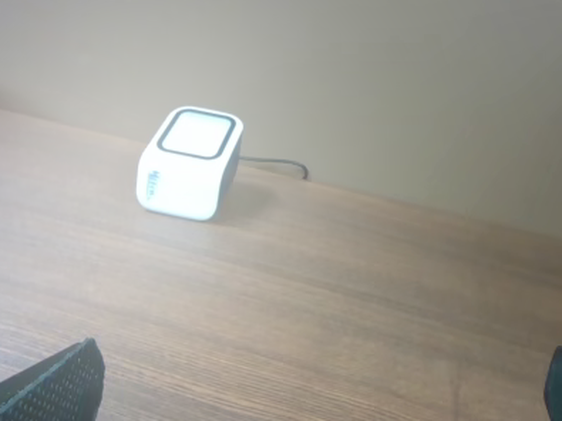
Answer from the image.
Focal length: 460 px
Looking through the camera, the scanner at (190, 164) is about 49.1 cm away.
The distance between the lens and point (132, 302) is 38.3 cm.
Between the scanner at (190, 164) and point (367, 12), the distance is 27.3 cm.
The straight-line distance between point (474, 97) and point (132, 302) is 43.9 cm.
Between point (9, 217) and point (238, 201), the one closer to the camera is point (9, 217).
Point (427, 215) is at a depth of 59.4 cm.
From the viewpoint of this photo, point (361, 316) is 39.8 cm away.
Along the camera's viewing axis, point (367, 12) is 53.0 cm out.
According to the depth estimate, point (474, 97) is 53.8 cm from the camera.
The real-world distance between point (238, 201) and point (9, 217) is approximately 23.0 cm.
